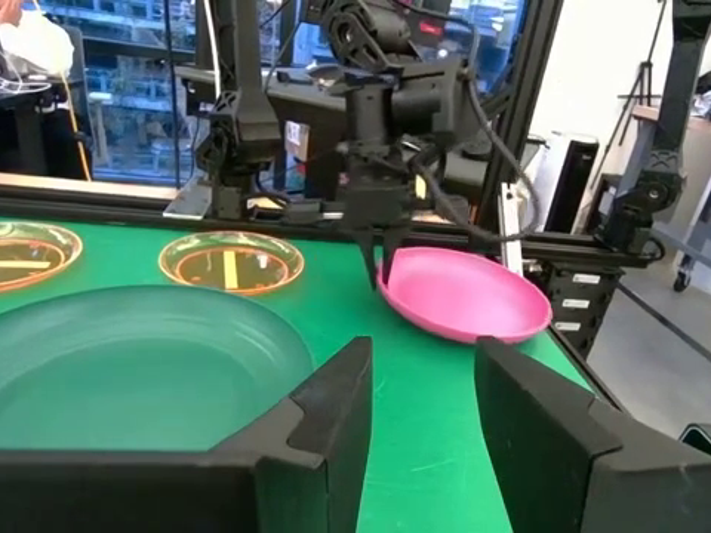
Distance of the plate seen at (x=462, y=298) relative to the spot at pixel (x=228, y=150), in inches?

About 13 inches

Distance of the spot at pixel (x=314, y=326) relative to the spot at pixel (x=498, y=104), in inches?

About 15 inches

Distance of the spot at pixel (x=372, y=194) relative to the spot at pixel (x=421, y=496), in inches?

About 10 inches

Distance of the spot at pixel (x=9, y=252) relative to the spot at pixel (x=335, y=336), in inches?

About 14 inches

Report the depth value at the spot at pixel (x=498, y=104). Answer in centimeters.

About 60 centimeters

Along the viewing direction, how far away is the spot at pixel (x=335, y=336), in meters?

About 0.46 meters

